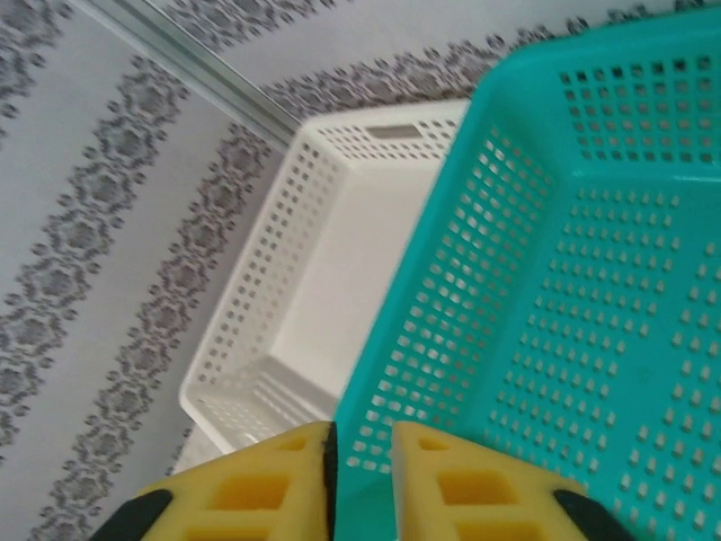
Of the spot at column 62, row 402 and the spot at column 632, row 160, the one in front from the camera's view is the spot at column 632, row 160.
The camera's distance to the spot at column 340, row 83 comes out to 474 millimetres.
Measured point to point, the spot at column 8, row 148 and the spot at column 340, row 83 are 345 millimetres apart.
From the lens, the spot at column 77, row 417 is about 538 millimetres away.
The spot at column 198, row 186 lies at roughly 580 millimetres from the camera.
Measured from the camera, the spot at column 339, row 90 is 488 millimetres away.
